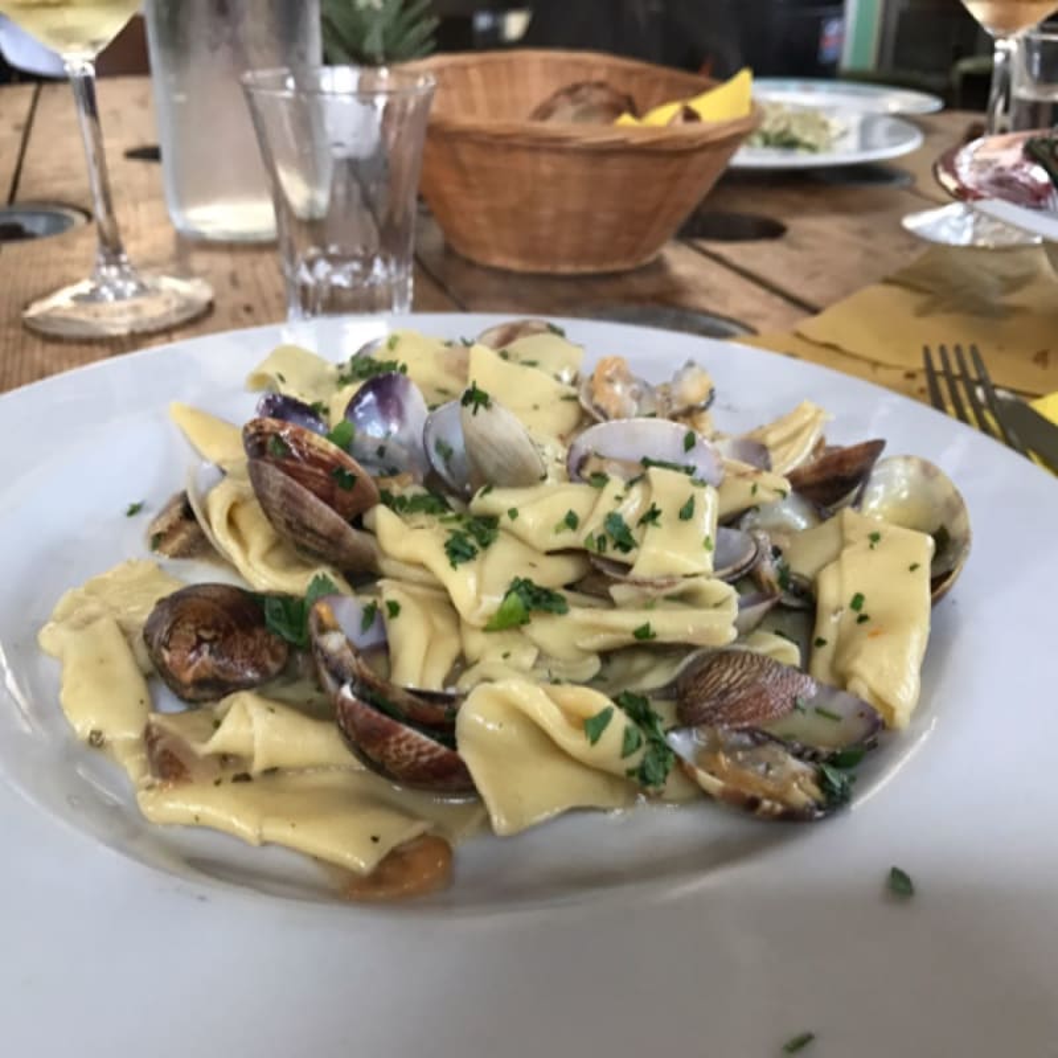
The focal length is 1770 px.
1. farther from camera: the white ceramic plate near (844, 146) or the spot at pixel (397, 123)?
I think the white ceramic plate near (844, 146).
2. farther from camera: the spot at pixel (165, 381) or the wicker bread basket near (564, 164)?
I think the wicker bread basket near (564, 164).
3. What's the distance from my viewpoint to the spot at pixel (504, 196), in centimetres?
About 101.8 cm.
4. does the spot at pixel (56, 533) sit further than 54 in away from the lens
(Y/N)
N
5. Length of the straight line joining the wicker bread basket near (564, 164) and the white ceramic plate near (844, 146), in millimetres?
approx 415 mm
